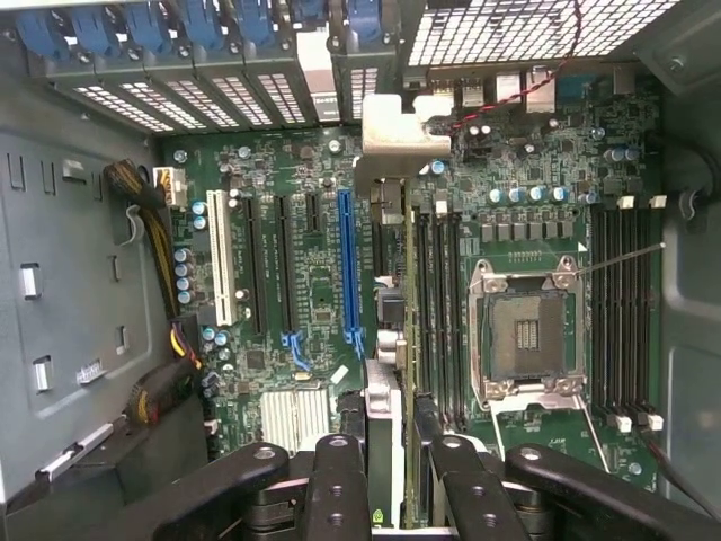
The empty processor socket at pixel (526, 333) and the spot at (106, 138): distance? approximately 276mm
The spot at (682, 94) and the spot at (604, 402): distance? approximately 193mm
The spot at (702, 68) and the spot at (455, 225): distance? approximately 143mm
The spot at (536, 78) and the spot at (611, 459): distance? approximately 256mm
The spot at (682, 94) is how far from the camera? approximately 233mm
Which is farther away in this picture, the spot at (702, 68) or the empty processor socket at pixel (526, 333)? the empty processor socket at pixel (526, 333)
